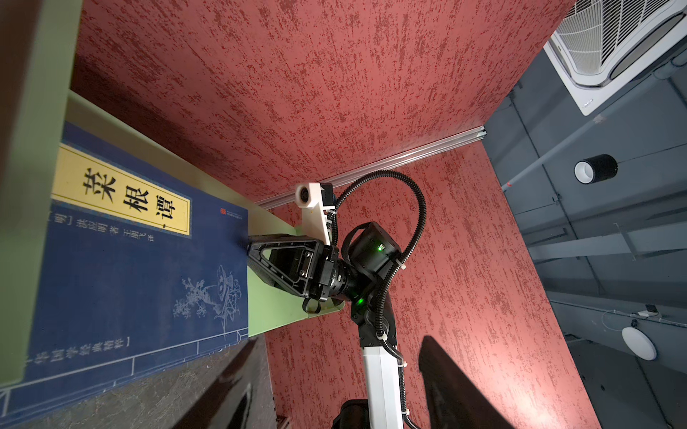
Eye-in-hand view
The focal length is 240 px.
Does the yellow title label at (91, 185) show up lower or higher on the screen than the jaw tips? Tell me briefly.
In the image, the yellow title label at (91, 185) appears higher than the jaw tips.
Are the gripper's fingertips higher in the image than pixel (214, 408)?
Yes.
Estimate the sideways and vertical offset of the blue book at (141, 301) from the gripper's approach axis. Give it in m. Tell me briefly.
Move 0.122 metres to the left and 0.024 metres down.
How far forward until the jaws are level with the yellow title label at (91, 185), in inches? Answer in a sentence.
Looking down the gripper's axis, the fingertips are behind the yellow title label at (91, 185) by 2.6 inches.
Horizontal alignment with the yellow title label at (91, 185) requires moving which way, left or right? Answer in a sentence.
To bring the tool in line with the yellow title label at (91, 185), nudge it left.
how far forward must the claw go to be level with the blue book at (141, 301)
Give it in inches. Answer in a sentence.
Along the gripper's pointing direction, the blue book at (141, 301) lies ahead of the fingertips by 1.8 inches.
